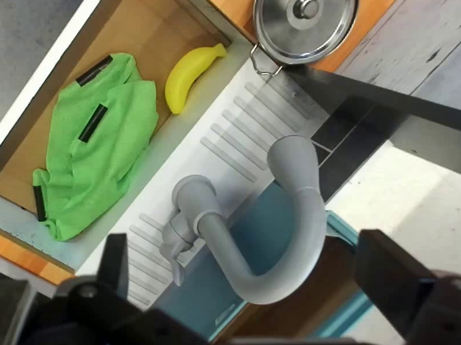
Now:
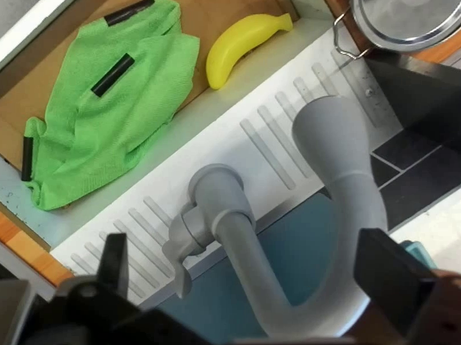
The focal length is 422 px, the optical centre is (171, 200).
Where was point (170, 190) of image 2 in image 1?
[158, 204]
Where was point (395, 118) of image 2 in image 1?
[321, 109]
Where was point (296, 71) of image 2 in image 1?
[234, 91]
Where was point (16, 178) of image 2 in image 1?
[34, 221]
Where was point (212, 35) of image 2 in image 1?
[166, 70]
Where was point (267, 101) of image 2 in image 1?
[217, 119]
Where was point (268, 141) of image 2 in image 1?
[225, 149]
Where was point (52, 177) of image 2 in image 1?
[63, 213]
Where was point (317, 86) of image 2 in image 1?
[253, 99]
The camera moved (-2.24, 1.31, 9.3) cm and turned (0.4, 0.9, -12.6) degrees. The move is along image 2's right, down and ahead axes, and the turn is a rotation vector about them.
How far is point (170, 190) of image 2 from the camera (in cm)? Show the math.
Match in image 1: (158, 204)
Lens distortion: small
Without the rotation = (158, 204) rotated by (-0.4, -0.9, 12.6) degrees = (151, 203)
Shift in x = 151 - 170 = -19 px
Pixels from centre = 151 - 171 = -20 px
Depth = (focal length · move right - pixels from centre · move ahead) / shift = (422 · (-2.24) - (-20) · 9.3) / (-19) = (-945.28 - (-186)) / (-19) = -759.28 / (-19) = 40.0 cm
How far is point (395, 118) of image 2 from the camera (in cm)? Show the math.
Match in image 1: (321, 109)
Lens distortion: small
Without the rotation = (321, 109) rotated by (-0.4, -0.9, 12.6) degrees = (329, 146)
Shift in x = 329 - 395 = -66 px
Pixels from centre = 329 - 171 = 158 px
Depth = (focal length · move right - pixels from centre · move ahead) / shift = (422 · (-2.24) - 158 · 9.3) / (-66) = (-945.28 - 1469.4) / (-66) = -2414.68 / (-66) = 36.6 cm
